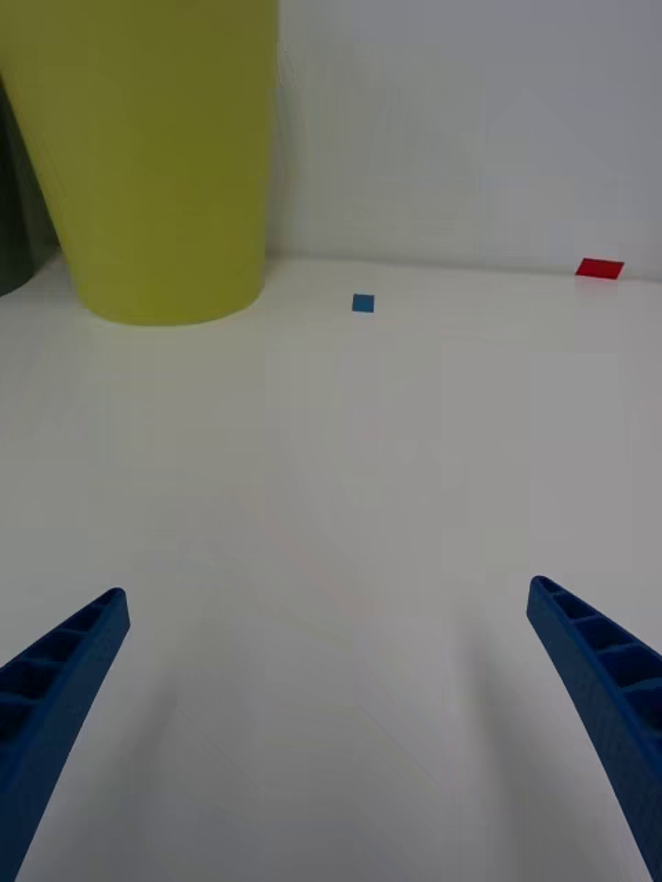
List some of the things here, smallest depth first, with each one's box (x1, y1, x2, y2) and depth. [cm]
- yellow cup: [0, 0, 277, 325], 32.9 cm
- blue square: [353, 294, 375, 313], 48.1 cm
- red square: [576, 258, 625, 280], 57.2 cm

